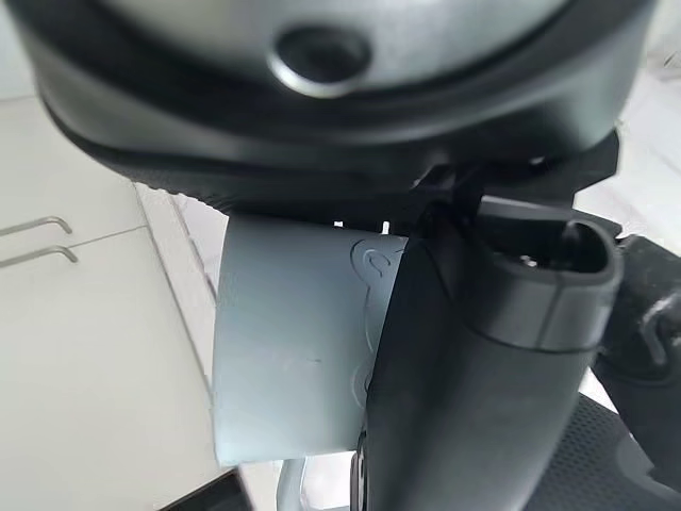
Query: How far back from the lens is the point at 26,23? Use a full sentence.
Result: Looking through the camera, the point at 26,23 is about 3.9 cm away.
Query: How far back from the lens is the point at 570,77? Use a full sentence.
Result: Looking through the camera, the point at 570,77 is about 4.8 cm away.
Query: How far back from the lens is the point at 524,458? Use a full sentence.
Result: Looking through the camera, the point at 524,458 is about 6.2 cm away.
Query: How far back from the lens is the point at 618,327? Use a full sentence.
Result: Looking through the camera, the point at 618,327 is about 10.1 cm away.
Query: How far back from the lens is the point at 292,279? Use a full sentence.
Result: Looking through the camera, the point at 292,279 is about 8.7 cm away.
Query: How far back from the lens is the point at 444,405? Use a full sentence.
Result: Looking through the camera, the point at 444,405 is about 6.3 cm away.
